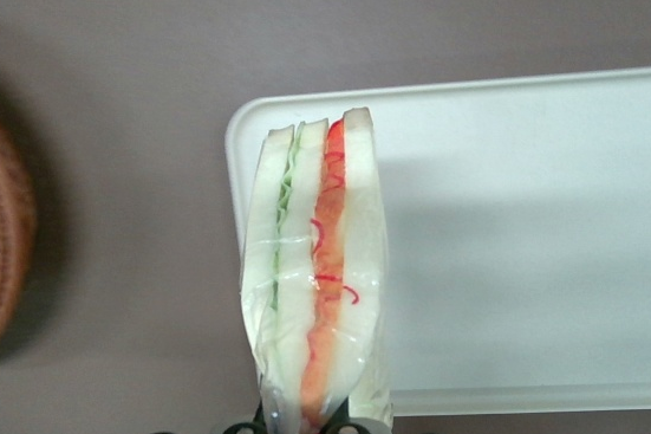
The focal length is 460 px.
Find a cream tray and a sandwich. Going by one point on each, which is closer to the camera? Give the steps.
Cream tray: pixel (553, 233), depth ≈ 35.1 cm
Sandwich: pixel (316, 285), depth ≈ 14.4 cm
Compare the depths: 14.4 < 35.1
Closer to the camera: sandwich
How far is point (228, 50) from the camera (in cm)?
33.2
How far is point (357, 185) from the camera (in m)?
0.165
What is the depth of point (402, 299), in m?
0.373
